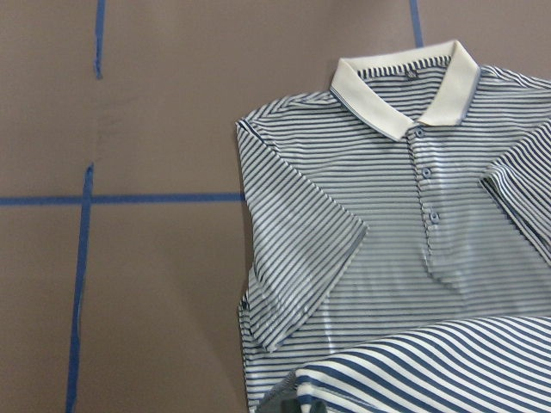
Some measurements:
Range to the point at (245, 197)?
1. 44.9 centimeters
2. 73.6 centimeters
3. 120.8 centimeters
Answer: 1.
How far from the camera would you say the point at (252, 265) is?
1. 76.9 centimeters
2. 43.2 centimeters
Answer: 2.
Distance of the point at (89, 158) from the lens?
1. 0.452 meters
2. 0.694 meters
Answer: 1.
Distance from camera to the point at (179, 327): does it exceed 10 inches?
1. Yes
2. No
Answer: 1.
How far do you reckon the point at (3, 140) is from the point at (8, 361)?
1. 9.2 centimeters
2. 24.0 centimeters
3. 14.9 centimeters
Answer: 2.
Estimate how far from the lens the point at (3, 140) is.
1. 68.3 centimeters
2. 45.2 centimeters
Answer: 2.
